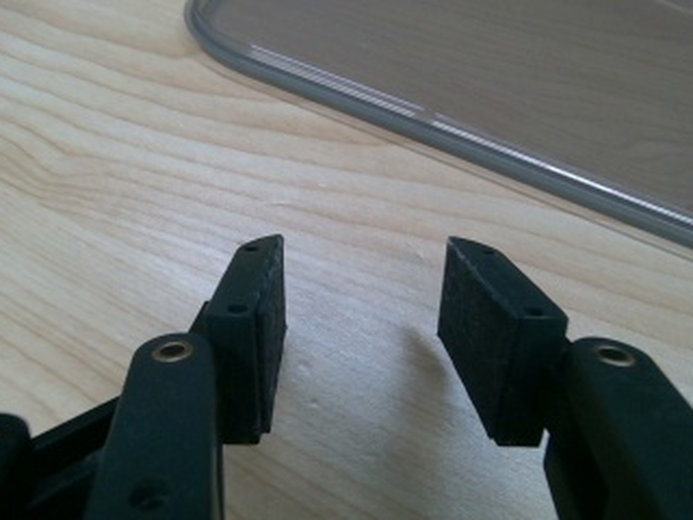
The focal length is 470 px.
In this image, the depth of the brown tray at pixel (x=542, y=98) is roughly 16.6 cm.
The depth of the spot at pixel (x=633, y=33) exceeds that of the spot at pixel (x=432, y=135) by 4.3 cm.
The straight-line distance between the brown tray at pixel (x=542, y=98) and the spot at pixel (x=678, y=219) is 5.9 cm.
